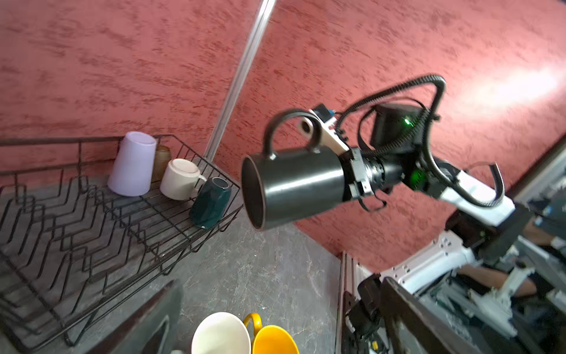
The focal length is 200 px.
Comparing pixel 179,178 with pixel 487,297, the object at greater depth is pixel 487,297.
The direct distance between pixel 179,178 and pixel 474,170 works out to 90.9 centimetres.
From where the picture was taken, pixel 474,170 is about 64.8 centimetres away.
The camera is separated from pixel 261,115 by 84.6 centimetres.
